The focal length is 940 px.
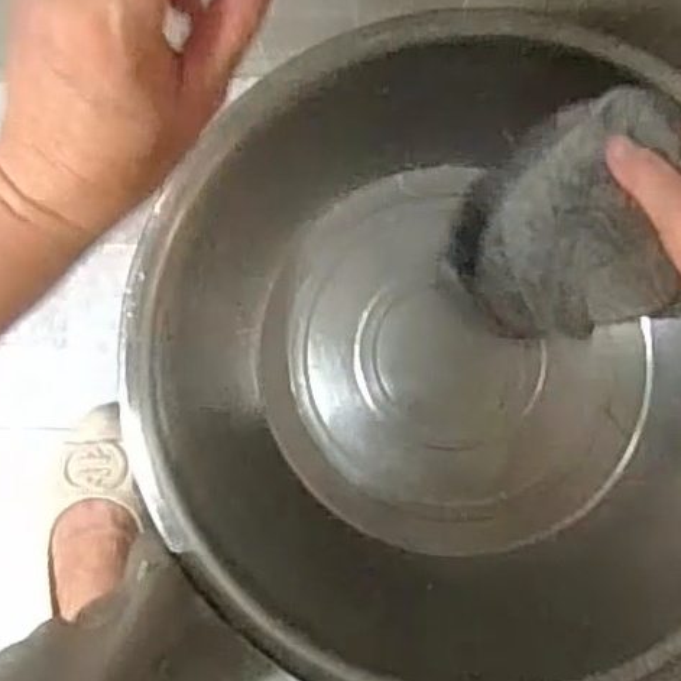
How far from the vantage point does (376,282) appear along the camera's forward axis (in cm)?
76.6

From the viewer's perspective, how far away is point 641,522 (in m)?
0.735

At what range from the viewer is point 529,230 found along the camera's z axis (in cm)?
50.3

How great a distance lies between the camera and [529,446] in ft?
2.539

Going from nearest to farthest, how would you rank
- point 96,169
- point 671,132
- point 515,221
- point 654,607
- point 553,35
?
1. point 96,169
2. point 671,132
3. point 515,221
4. point 553,35
5. point 654,607

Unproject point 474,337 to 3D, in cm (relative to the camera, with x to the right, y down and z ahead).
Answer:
(10.8, -0.4, 77.8)

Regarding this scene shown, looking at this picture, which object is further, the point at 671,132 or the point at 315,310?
the point at 315,310

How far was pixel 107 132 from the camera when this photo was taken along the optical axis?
0.930 feet

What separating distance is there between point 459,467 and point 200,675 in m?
0.257

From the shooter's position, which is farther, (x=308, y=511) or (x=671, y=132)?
(x=308, y=511)

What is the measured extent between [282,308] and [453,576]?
0.246 metres

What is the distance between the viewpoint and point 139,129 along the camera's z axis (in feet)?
0.934

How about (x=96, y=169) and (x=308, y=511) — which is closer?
(x=96, y=169)

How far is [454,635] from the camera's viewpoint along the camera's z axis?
0.754 m

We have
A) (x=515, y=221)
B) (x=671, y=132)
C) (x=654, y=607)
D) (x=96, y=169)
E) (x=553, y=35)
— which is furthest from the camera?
(x=654, y=607)

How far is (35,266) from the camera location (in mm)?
308

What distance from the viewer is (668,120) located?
0.445m

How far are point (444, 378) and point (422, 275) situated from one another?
0.085m

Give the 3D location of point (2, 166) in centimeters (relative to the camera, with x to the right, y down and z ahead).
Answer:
(-11.2, -5.8, 30.2)

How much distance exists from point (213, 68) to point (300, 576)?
531mm

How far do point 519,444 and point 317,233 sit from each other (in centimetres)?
23.4

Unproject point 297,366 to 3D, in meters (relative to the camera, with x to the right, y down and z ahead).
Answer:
(-0.036, 0.019, 0.762)

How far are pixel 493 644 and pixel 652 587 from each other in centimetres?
12.5
